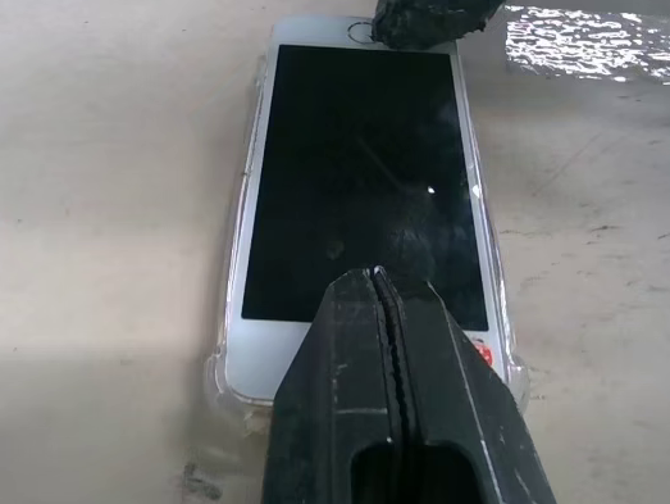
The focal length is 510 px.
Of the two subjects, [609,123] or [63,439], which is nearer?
[63,439]

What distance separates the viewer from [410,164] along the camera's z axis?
0.129m

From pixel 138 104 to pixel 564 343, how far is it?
0.134 metres

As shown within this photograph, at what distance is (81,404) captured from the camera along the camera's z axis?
0.098m

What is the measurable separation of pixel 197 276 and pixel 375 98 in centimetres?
6.9

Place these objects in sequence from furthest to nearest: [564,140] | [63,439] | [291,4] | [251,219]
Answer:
[291,4]
[564,140]
[251,219]
[63,439]

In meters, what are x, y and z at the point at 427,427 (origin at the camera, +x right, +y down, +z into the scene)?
(0.011, 0.020, 0.057)

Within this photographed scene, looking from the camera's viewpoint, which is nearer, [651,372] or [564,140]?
[651,372]

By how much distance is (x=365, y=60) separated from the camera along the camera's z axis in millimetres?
149

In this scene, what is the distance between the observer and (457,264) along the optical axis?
4.46 inches

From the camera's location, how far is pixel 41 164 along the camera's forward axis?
137mm

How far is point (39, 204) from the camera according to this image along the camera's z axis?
5.06 inches

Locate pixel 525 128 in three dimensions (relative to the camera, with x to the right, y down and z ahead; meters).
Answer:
(0.057, -0.037, 0.152)

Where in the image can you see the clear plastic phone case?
(250, 172)

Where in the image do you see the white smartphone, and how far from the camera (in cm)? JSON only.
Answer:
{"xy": [360, 182], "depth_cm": 12.4}

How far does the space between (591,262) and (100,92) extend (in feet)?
0.486

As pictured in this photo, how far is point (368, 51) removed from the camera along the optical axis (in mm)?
152

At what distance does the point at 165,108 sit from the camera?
0.500 feet
